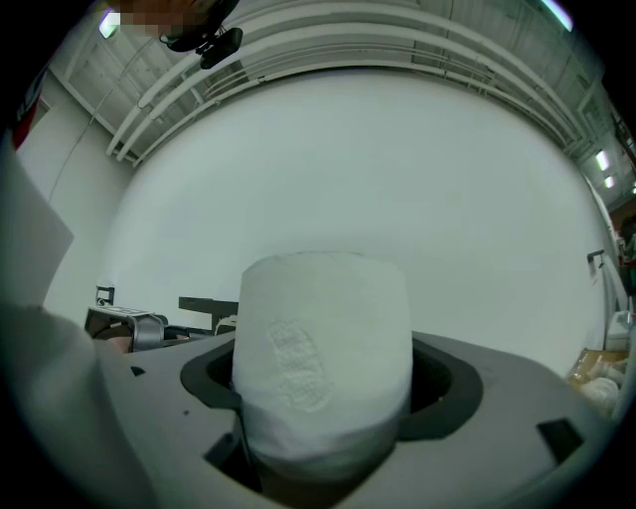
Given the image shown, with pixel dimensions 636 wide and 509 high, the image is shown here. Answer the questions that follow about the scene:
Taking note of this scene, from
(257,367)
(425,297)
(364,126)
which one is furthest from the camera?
(364,126)

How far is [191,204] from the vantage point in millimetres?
392

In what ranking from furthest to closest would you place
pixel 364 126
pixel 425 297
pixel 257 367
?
pixel 364 126 > pixel 425 297 > pixel 257 367

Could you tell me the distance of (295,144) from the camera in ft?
1.203

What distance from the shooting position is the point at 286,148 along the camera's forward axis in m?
0.368

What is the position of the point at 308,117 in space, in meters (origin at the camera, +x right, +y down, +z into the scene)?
(-0.039, -0.471, 0.411)

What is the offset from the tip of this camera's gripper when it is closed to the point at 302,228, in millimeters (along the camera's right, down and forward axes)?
(-26, -104, 177)

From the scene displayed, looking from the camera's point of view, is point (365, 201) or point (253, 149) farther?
point (253, 149)

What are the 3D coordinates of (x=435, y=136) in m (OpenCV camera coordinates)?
(0.331, -0.338, 0.298)

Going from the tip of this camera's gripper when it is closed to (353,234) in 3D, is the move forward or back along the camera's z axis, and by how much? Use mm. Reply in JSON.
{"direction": "forward", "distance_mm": 157}

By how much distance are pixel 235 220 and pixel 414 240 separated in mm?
383

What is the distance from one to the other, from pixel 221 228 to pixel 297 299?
1.184 ft

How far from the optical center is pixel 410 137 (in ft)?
1.015

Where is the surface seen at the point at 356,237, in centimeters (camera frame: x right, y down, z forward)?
(6.4, -3.1, 26.1)

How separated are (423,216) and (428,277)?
117 millimetres

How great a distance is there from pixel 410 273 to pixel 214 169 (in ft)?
2.115

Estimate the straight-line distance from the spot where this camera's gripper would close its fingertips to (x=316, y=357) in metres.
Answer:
0.053

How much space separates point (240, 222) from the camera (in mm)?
317

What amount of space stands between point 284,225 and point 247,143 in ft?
1.297

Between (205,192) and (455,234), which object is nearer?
(455,234)

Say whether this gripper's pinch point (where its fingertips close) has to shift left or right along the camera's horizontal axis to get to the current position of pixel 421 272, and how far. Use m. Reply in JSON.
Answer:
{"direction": "right", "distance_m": 0.180}

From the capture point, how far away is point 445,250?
0.228 meters

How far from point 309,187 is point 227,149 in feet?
1.419

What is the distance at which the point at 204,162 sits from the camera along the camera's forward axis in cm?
45.2

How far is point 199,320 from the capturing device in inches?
10.92

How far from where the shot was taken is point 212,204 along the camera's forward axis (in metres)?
0.361

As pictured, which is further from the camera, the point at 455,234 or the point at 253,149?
the point at 253,149
